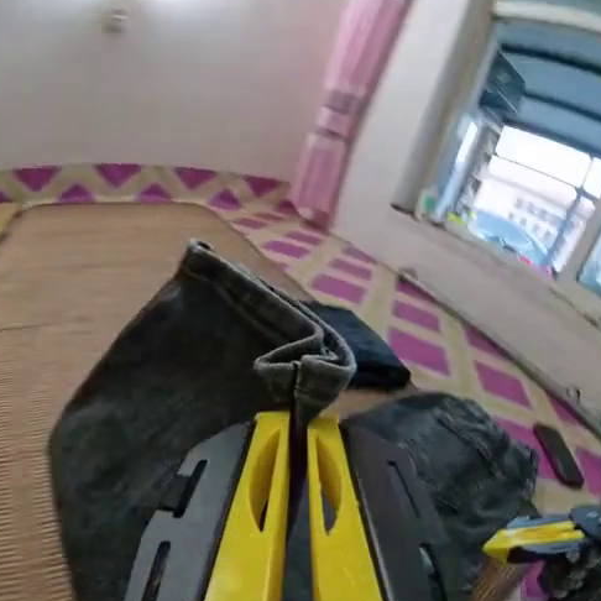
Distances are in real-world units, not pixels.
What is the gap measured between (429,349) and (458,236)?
0.865 m

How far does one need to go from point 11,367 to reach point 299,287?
101.4cm

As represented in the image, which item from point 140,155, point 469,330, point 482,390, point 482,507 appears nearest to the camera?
point 482,507

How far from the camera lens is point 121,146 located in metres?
2.136

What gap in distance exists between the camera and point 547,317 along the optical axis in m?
1.393

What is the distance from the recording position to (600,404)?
44.56 inches

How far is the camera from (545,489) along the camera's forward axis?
0.673m

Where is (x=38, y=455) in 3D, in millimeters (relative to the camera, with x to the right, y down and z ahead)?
(-419, 211, 421)

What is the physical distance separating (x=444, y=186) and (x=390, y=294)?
103.2 centimetres

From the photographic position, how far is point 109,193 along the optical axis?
2210 millimetres

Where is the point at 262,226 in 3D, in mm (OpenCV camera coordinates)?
(-235, -473, 2248)

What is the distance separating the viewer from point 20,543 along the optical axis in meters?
0.286

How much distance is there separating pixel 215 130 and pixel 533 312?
7.479 ft

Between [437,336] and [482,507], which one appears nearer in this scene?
[482,507]

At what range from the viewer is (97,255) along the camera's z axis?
122.3 cm

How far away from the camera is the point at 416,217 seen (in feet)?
6.825

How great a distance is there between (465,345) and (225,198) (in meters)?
2.031

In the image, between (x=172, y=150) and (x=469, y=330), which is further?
(x=172, y=150)

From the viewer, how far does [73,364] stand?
0.643 metres

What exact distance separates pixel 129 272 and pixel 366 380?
85.7 cm

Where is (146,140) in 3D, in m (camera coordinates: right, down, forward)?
(-1.011, -1.141, 2.203)

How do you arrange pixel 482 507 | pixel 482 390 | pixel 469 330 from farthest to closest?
pixel 469 330 → pixel 482 390 → pixel 482 507

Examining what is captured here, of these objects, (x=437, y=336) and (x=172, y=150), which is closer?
(x=437, y=336)
